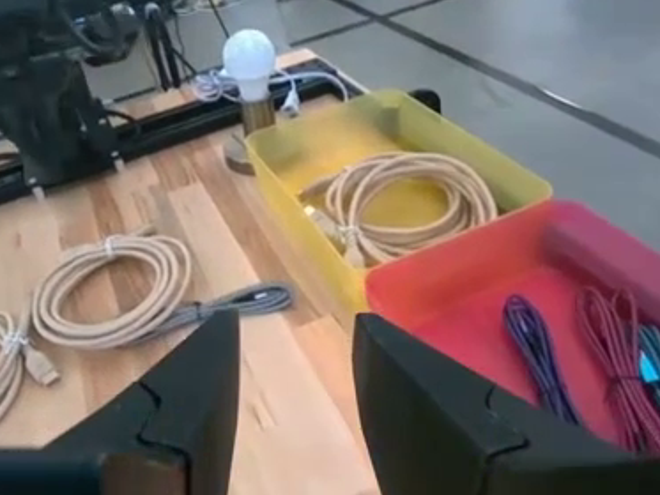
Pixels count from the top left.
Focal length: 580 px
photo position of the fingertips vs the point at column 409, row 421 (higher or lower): higher
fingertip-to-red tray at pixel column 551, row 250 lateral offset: right: 235 mm
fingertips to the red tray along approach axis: 339 mm
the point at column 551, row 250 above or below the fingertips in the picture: above
